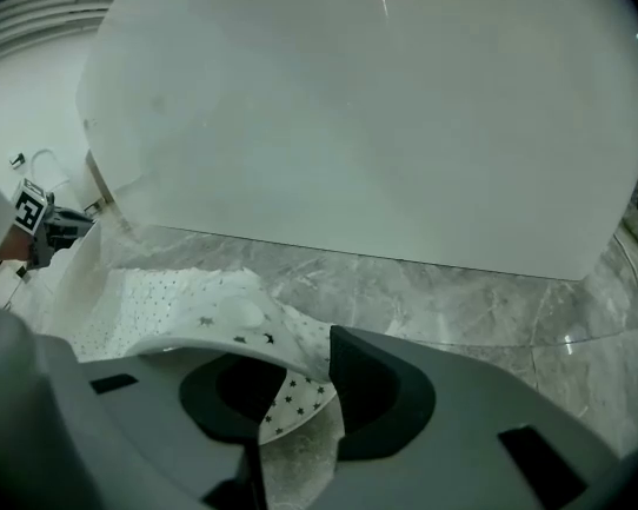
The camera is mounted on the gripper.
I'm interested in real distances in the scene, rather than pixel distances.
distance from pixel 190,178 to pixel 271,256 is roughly 0.20 m
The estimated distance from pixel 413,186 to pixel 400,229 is 0.05 m.
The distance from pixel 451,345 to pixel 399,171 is 0.18 m.
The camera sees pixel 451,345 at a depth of 0.15 m.
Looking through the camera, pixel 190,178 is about 0.25 m away.
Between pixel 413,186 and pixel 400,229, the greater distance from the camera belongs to pixel 400,229.
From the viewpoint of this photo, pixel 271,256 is 0.27 m away.
